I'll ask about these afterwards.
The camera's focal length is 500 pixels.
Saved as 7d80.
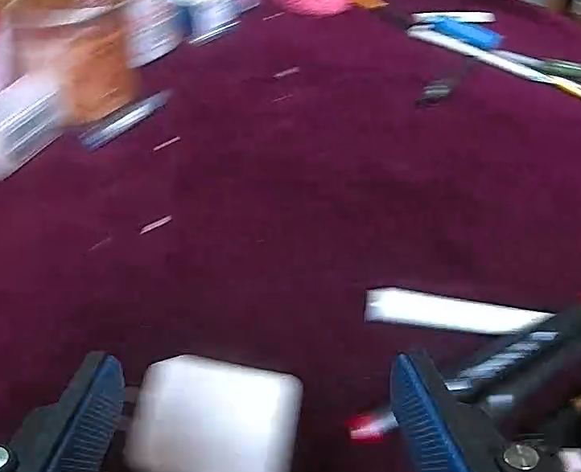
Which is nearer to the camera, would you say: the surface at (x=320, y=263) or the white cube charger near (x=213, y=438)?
The white cube charger near (x=213, y=438)
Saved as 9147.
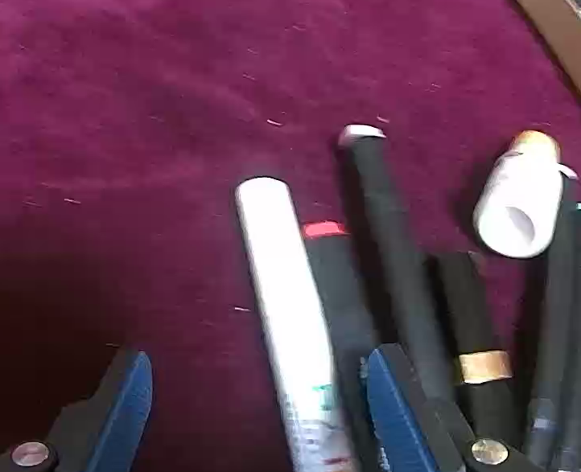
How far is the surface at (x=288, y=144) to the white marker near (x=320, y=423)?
98 millimeters
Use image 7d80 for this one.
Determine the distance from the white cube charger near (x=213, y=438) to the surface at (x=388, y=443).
76 millimeters
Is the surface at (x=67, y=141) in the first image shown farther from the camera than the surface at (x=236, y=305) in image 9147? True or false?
True
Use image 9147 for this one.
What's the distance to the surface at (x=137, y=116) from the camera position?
162 millimeters
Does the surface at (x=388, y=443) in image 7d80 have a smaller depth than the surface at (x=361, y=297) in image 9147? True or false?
False
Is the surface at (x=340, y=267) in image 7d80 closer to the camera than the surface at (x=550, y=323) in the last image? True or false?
False
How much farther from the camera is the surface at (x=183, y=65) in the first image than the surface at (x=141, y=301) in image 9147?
233 millimeters
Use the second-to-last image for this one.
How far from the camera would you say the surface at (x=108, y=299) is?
220 millimeters
